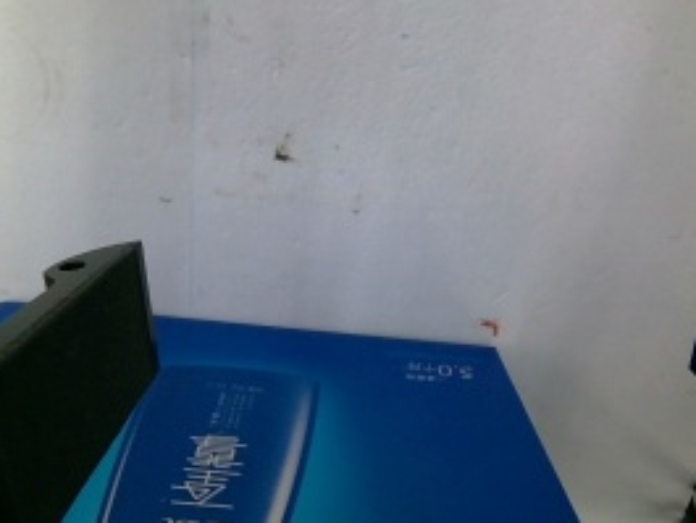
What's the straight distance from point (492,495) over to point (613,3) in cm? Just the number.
20.7

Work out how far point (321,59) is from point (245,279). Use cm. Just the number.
10.9

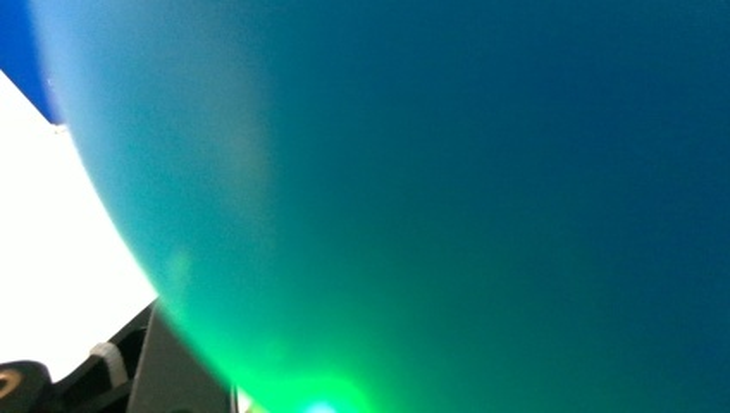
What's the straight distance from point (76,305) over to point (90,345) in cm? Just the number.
2.8

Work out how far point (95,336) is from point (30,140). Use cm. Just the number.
21.9

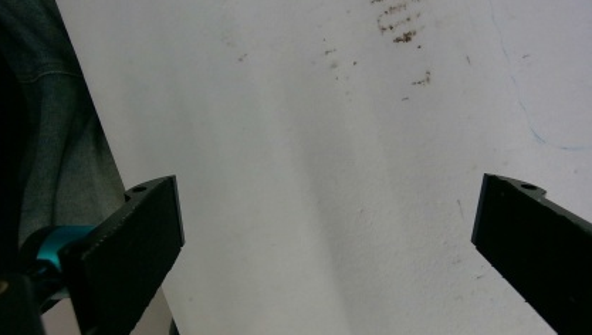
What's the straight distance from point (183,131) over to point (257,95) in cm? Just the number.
6.3

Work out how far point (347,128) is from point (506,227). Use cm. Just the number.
15.0

